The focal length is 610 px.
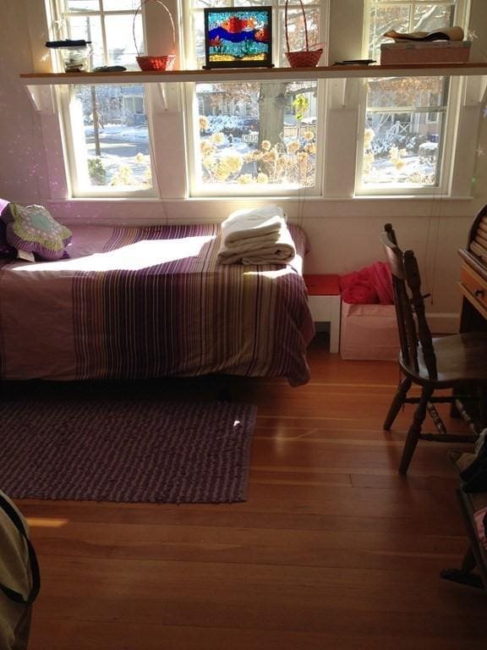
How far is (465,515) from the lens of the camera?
4.68 ft

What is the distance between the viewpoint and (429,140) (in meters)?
3.28

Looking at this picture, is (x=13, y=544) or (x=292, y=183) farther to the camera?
(x=292, y=183)

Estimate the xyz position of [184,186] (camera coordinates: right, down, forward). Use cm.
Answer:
(-33, -77, 338)

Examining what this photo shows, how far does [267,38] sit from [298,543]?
7.74ft

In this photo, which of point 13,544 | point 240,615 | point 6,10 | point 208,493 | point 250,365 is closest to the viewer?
point 13,544

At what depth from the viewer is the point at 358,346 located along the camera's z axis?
3154 mm

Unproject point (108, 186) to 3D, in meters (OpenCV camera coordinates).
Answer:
(-0.77, -0.79, 3.49)

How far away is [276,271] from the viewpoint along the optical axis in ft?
8.55

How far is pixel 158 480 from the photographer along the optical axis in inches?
86.7

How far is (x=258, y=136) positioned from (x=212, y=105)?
11.7 inches

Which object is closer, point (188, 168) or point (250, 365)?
point (250, 365)

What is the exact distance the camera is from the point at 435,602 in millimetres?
1666

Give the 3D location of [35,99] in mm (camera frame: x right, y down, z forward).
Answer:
(-1097, -1191, 3221)

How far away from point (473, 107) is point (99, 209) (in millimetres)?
2060

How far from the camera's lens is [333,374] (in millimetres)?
3018

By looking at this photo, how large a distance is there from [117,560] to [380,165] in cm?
245

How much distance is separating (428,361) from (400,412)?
698mm

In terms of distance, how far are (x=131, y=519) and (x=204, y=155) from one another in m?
2.11

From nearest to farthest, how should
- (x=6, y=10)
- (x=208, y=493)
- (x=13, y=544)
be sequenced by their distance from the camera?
(x=13, y=544)
(x=208, y=493)
(x=6, y=10)

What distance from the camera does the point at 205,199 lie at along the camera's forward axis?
3.39 m

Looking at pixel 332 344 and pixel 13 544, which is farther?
pixel 332 344

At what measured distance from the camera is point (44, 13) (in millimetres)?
3119
